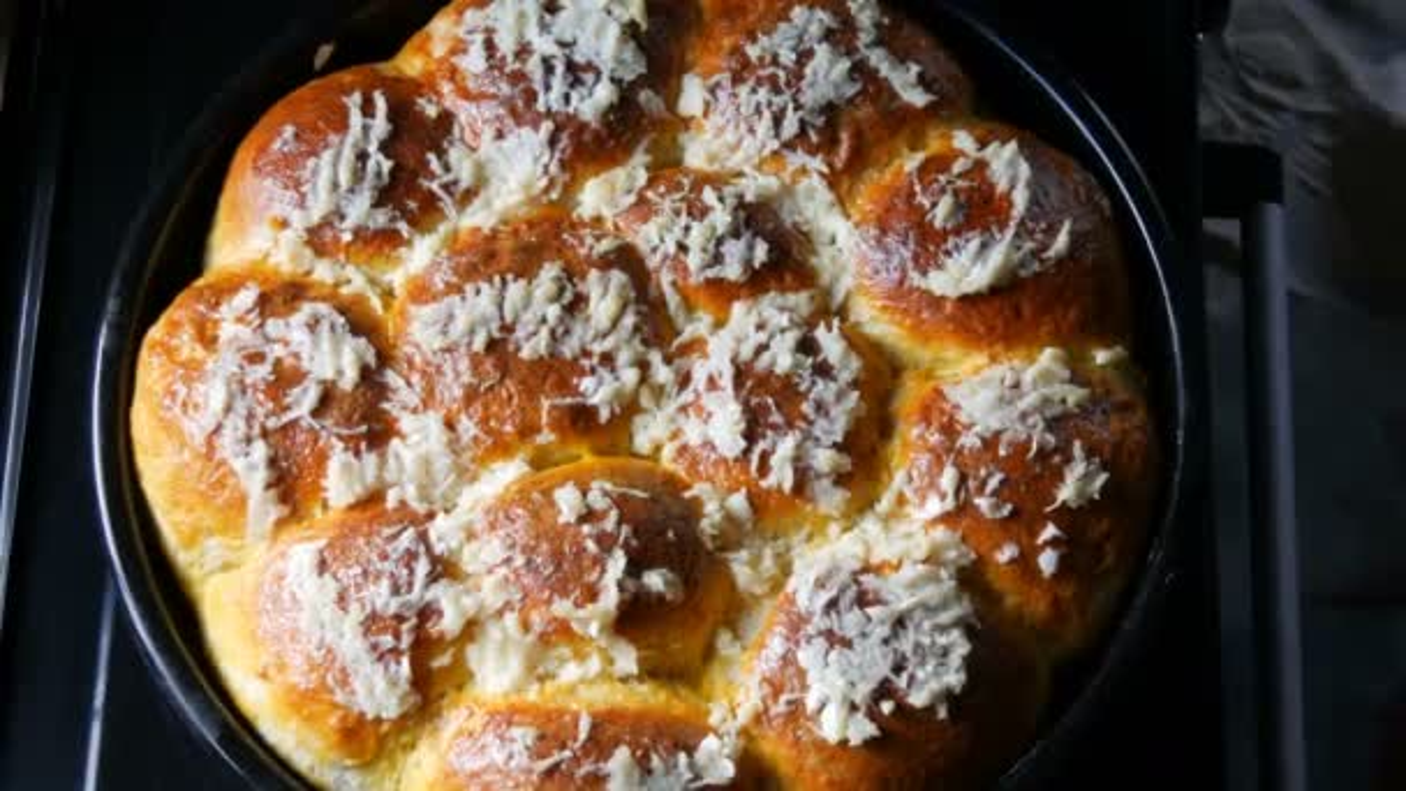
What's the distance to the grated cheese topping @ <551, 329> from the camera position (cm)?

Estimated at 70.9 centimeters.

What's the distance to the golden brown bun @ <220, 419> from the camera position (cm)?

Estimated at 70.4 centimeters.

Can the hand, opened 4 centimeters, get around the golden brown bun @ <220, 419>?

nope

How far apart are the golden brown bun @ <220, 419> and the grated cheese topping @ <551, 329> in real space, point to point (cm)?

8.7 centimeters

